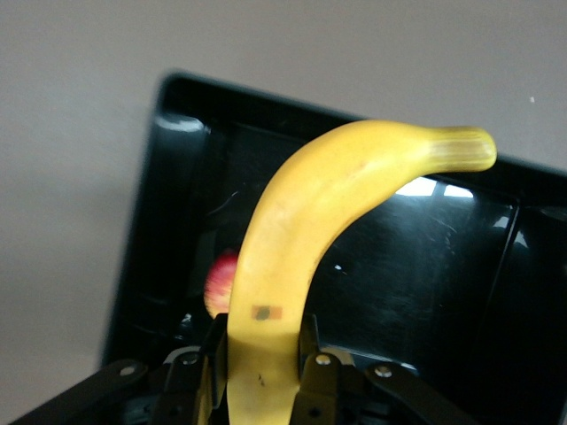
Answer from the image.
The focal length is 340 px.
| the spot at pixel (211,31) depth | 0.31 m. |
| range delta the spot at pixel (223,92) minus the banana seen at (300,257) | 0.09 m. |
| line length the banana seen at (300,257) to the box floor seen at (426,266) | 0.24 m. |
| the box floor seen at (426,266) camera depth | 0.33 m. |
| distance from the spot at pixel (333,293) to the spot at pixel (165,55) | 0.27 m. |
| the spot at pixel (354,325) distance from lens | 0.33 m. |
| the spot at pixel (436,304) z distance from camera | 0.33 m. |
| viewer distance to the spot at pixel (333,293) | 0.33 m. |
